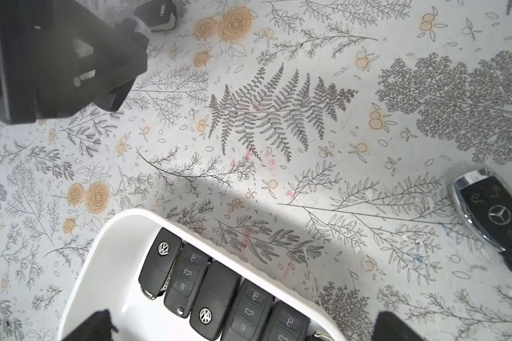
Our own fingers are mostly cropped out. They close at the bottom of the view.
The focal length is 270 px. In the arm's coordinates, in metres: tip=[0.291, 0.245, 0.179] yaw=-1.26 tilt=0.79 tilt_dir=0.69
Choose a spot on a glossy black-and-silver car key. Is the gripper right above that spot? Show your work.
Glossy black-and-silver car key: pixel (486, 206)
Where the gripper would land: (307, 280)
Error right in the picture: about 0.134 m
Error up in the picture: about 0.054 m
Picture right, in the arm's axes = (cos(yaw), sin(yaw)) = (cos(-1.26), sin(-1.26)) = (0.306, -0.952)
Picture up, in the arm's axes = (-sin(yaw), cos(yaw)) = (0.952, 0.306)
Move = error right * picture right + error up * picture up = 0.134 * (0.306, -0.952) + 0.054 * (0.952, 0.306) = (0.092, -0.111) m
Target = tip + move = (0.291, 0.245) + (0.092, -0.111) = (0.383, 0.134) m
Length of the move = sqrt(0.092^2 + (-0.111)^2) = 0.144 m
Lined up (within 0.02 m)? 0.144 >= 0.02, so no
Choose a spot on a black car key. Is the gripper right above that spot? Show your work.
Black car key: pixel (282, 340)
Where the gripper would land: (307, 280)
Error right in the picture: about -0.020 m
Error up in the picture: about -0.043 m
Picture right, in the arm's axes = (cos(yaw), sin(yaw)) = (cos(-1.26), sin(-1.26)) = (0.306, -0.952)
Picture up, in the arm's axes = (-sin(yaw), cos(yaw)) = (0.952, 0.306)
Move = error right * picture right + error up * picture up = -0.020 * (0.306, -0.952) + (-0.043) * (0.952, 0.306) = (-0.047, 0.006) m
Target = tip + move = (0.291, 0.245) + (-0.047, 0.006) = (0.244, 0.251) m
Length of the move = sqrt((-0.047)^2 + 0.006^2) = 0.047 m
Lined up (within 0.02 m)? 0.047 >= 0.02, so no
